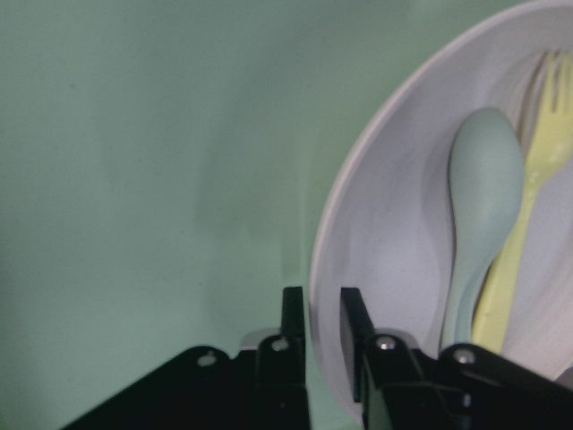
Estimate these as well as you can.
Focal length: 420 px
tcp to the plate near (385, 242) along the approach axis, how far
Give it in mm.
27 millimeters

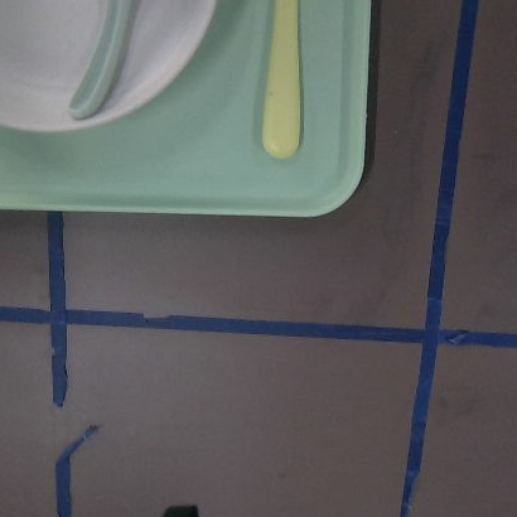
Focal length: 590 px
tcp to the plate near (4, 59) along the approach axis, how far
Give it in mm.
192 millimeters

